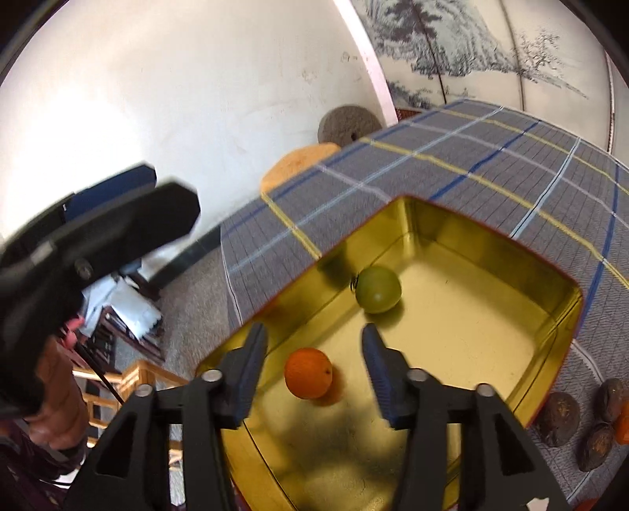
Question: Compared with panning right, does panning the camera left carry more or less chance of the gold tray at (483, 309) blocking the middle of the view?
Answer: less

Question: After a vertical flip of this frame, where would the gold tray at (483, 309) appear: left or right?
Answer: right

